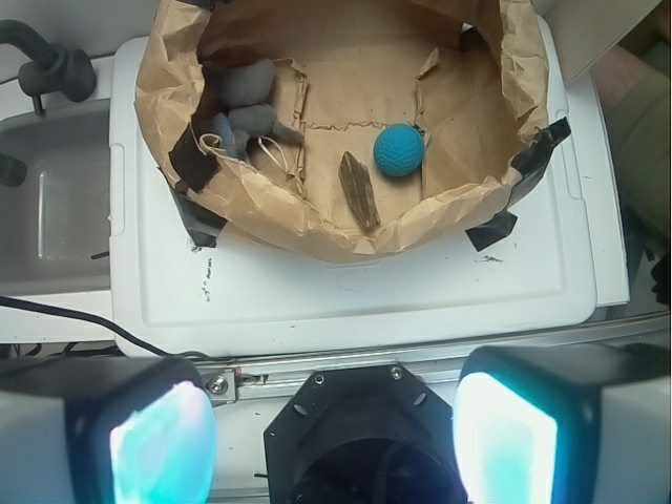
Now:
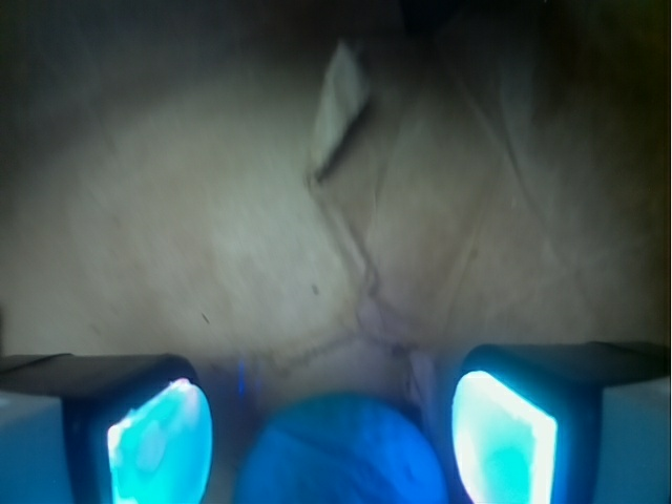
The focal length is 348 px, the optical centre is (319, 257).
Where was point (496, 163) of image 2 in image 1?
[468, 96]
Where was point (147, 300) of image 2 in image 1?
[356, 98]
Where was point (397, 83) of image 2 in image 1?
[449, 64]
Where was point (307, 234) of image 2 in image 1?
[407, 97]
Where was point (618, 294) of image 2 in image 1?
[489, 142]
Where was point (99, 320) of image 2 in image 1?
[341, 98]
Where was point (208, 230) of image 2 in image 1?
[380, 86]
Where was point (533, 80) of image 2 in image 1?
[486, 75]
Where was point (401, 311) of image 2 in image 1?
[426, 124]
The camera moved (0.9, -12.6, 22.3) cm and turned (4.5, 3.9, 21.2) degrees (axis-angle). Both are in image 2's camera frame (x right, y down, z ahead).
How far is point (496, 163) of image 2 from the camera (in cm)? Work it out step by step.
In image 1: (468, 96)
Lens distortion: small
Corrected for the turn = (468, 96) rotated by (-4.5, -3.9, -21.2) degrees = (377, 95)
Parallax in x = 377 - 496 = -119 px
Pixels from centre = 377 - 319 = 58 px
Depth = (focal length * move right - pixels from centre * move ahead) / parallax = (348 * 0.9 - 58 * 22.3) / (-119) = (313.2 - 1293.4) / (-119) = -980.2 / (-119) = 8.2 cm
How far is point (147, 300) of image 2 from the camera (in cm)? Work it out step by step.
In image 1: (356, 98)
Lens distortion: small
Corrected for the turn = (356, 98) rotated by (-4.5, -3.9, -21.2) degrees = (279, 131)
Parallax in y = 131 - 300 = -169 px
Pixels from centre = 131 - 257 = -126 px
Depth = (focal length * move down - pixels from centre * move ahead) / parallax = (348 * (-12.6) - (-126) * 22.3) / (-169) = (-4384.8 - (-2809.8)) / (-169) = -1575 / (-169) = 9.3 cm
